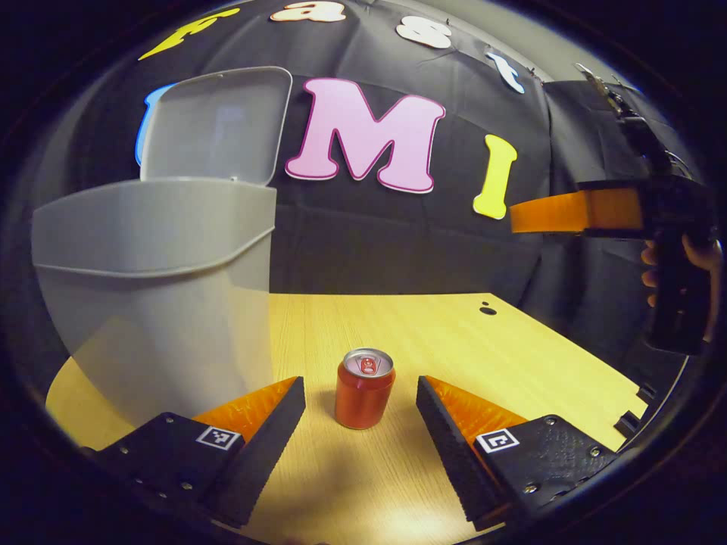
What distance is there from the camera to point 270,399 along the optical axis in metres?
0.10

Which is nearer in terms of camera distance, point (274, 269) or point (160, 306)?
point (160, 306)

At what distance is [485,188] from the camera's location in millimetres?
595

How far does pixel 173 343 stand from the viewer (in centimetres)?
9.5

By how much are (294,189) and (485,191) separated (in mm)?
519

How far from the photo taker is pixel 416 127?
18.96 inches

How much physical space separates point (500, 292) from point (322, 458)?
2.755ft

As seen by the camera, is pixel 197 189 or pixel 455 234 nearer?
pixel 197 189

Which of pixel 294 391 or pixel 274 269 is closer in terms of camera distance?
pixel 294 391

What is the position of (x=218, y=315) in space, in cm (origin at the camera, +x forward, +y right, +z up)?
(11.8, -8.2, -2.7)

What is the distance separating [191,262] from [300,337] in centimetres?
37.7

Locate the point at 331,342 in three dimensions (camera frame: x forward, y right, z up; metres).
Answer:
(0.436, -0.061, -0.150)

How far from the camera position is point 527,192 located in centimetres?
63.8

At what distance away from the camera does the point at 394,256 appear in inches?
24.66

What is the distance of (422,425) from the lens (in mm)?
249

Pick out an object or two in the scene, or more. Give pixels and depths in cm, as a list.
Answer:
- wooden desktop (482, 349): 44.8 cm

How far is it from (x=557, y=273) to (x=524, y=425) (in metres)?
0.95

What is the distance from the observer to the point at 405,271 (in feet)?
2.16
